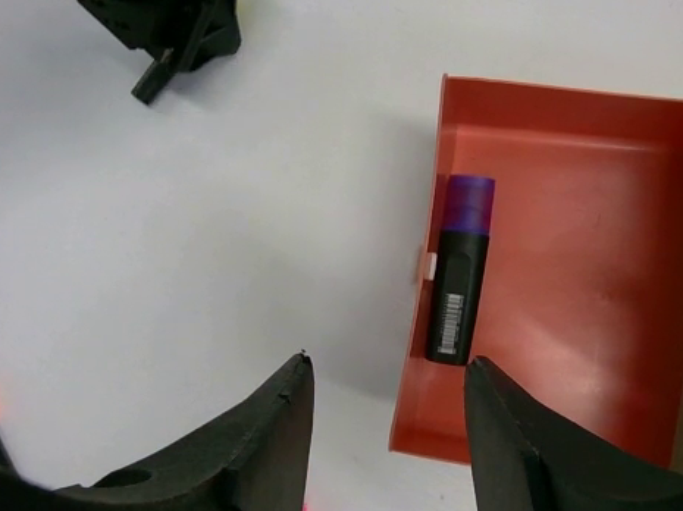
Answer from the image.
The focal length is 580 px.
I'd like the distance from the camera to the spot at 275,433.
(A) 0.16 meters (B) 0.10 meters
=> B
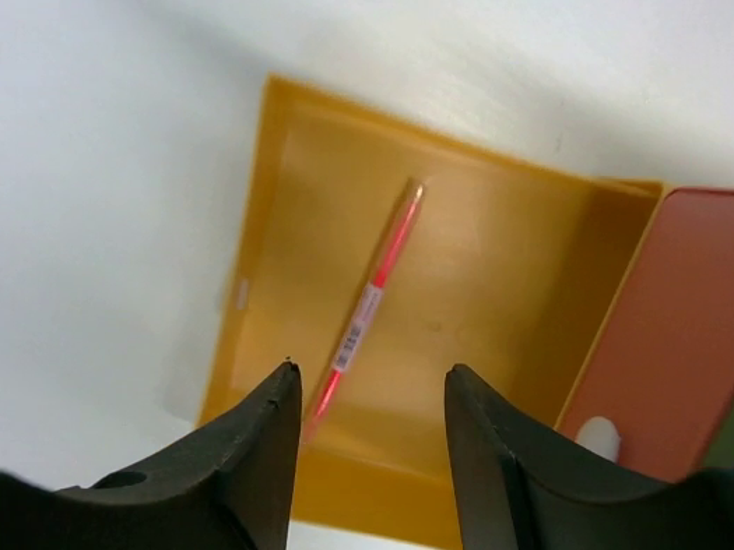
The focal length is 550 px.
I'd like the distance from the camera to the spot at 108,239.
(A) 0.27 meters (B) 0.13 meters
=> A
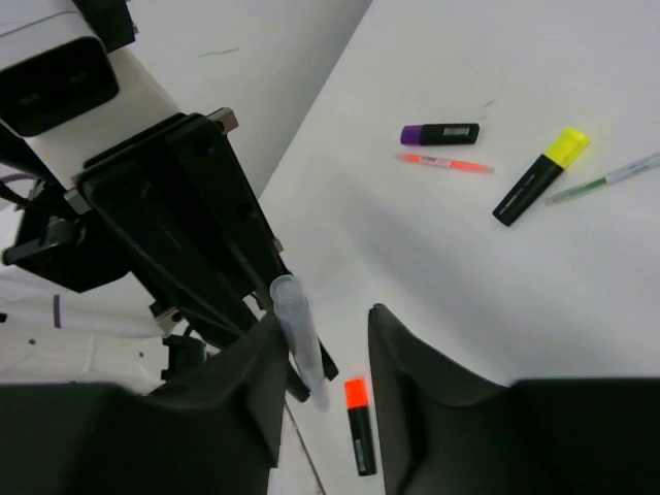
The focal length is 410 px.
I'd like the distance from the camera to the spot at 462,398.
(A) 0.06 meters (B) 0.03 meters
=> A
